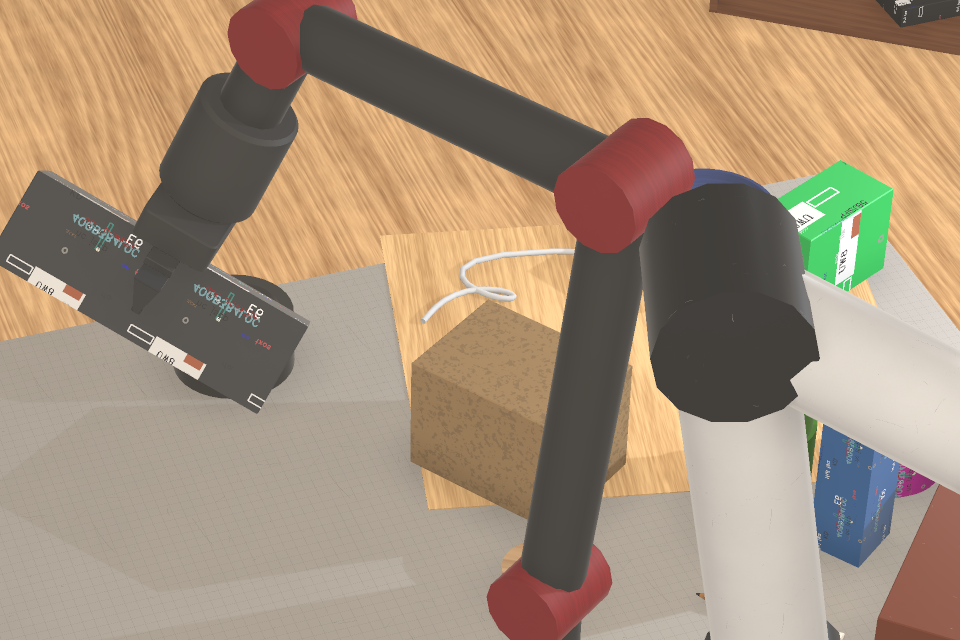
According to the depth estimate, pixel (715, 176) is 256 cm from the camera.
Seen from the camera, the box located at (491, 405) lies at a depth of 222 cm.
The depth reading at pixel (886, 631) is 210 cm.
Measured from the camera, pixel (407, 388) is 238 cm away.
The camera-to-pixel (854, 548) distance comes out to 223 cm.
